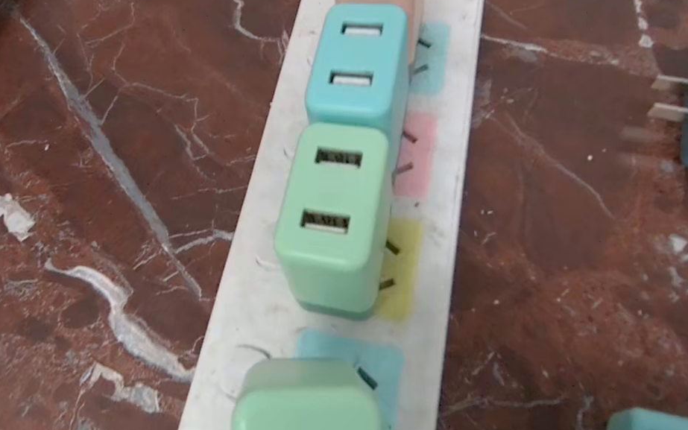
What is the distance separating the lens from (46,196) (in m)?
0.233

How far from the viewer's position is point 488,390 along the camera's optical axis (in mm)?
182

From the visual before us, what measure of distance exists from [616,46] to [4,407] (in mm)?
298

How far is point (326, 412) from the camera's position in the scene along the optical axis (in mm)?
76

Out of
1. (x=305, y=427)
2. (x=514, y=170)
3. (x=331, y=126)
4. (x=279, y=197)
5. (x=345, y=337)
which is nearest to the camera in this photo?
(x=305, y=427)

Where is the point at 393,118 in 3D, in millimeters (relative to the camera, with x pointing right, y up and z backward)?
(14, 26, -147)

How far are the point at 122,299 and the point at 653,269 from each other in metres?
0.208

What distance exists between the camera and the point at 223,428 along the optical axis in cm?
15.4

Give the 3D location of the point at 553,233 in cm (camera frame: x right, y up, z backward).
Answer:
(8.0, -0.7, -20.3)

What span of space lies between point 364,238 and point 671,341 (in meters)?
0.126

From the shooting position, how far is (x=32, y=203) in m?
0.233

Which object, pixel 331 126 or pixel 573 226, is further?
pixel 573 226

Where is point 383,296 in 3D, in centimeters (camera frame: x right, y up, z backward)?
(1.2, -2.5, -16.7)

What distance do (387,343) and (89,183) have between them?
164 millimetres

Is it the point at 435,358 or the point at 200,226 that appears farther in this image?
the point at 200,226

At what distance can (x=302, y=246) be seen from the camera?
0.127 m

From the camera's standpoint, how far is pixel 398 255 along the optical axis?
17.3 cm

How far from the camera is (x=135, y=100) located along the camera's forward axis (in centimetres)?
25.2

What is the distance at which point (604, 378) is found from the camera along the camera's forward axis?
0.181m

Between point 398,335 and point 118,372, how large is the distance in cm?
11.5

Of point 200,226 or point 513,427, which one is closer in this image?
point 513,427

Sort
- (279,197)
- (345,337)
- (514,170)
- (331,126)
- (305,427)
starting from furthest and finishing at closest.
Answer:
(514,170) → (279,197) → (345,337) → (331,126) → (305,427)

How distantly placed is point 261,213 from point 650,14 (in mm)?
195
